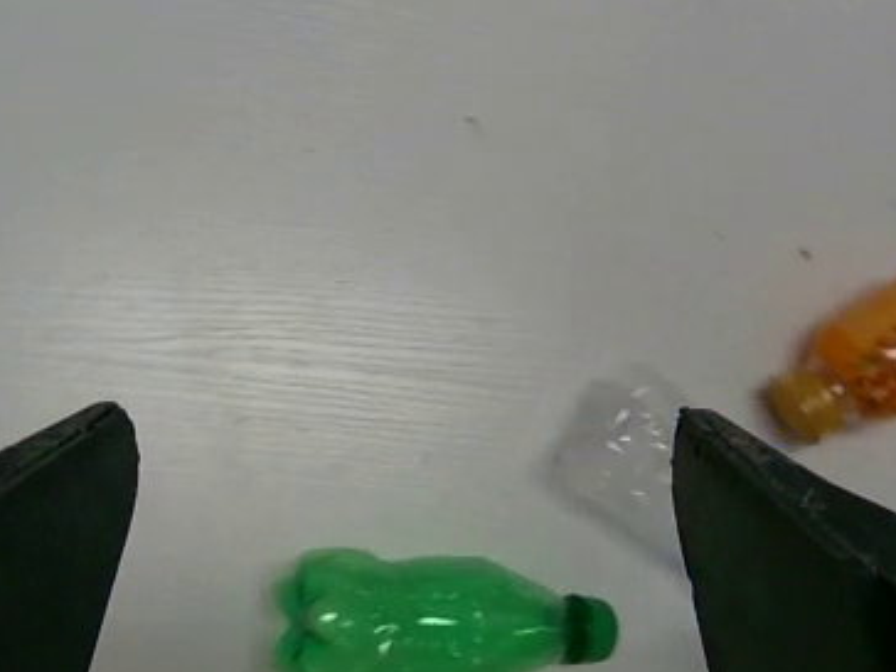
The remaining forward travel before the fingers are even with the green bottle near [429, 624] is eight centimetres.
